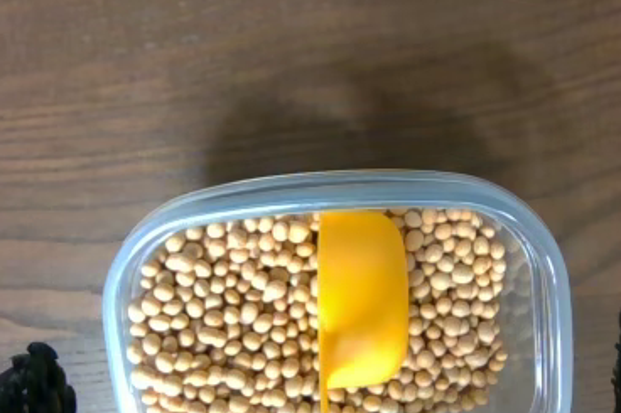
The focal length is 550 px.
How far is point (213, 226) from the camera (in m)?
0.196
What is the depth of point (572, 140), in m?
0.247
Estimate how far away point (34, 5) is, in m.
0.248
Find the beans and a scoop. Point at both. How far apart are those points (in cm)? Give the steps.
Beans: pixel (228, 337), depth ≈ 20.1 cm
Scoop: pixel (361, 295), depth ≈ 19.5 cm
Gap in the image plane ≈ 5.1 cm
Depth gap = 20.1 - 19.5 = 0.6 cm
Distance = √(gap in the image plane² + depth gap²) = √(5.1² + 0.6²) = 5.1 cm
